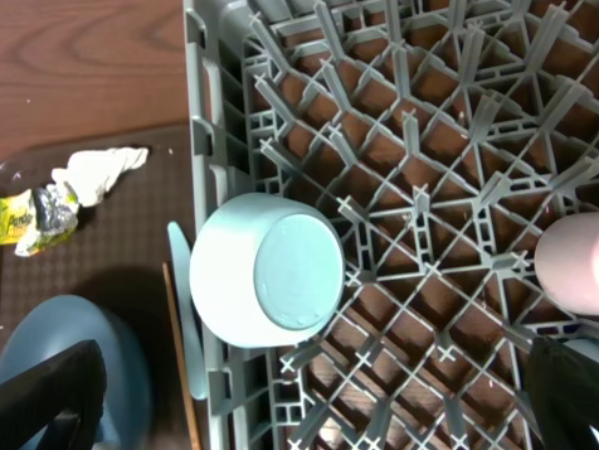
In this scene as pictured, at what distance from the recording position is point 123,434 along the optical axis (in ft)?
1.175

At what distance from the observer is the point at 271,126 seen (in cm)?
39.1

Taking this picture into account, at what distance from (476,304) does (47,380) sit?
0.996 ft

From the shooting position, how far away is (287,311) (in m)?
0.276

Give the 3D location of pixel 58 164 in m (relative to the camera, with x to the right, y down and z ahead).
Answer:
(-0.274, -0.069, 0.476)

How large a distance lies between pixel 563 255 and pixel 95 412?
0.907ft

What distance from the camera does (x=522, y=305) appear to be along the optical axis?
318 millimetres

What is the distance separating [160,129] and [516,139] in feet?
1.143

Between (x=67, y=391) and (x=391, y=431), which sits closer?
(x=67, y=391)

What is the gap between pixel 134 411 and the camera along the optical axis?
1.206 feet

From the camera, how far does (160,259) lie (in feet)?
1.380

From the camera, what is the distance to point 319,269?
29.4cm

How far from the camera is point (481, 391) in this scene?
1.060ft

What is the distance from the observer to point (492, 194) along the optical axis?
0.284 metres

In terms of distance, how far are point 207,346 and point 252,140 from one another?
19.7 centimetres

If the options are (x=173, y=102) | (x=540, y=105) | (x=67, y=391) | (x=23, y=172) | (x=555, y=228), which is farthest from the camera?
(x=23, y=172)

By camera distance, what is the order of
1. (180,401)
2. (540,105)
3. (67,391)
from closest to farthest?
(67,391)
(540,105)
(180,401)

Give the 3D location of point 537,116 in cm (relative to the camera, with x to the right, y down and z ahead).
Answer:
(19.3, -8.8, 32.0)

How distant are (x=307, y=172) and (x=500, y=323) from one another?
0.209 m

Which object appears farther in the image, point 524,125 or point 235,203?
point 524,125

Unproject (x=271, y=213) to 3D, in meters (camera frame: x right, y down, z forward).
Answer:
(-0.019, -0.008, 0.276)

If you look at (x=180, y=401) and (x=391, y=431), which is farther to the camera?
(x=180, y=401)

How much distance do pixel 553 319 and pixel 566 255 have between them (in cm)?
8.1
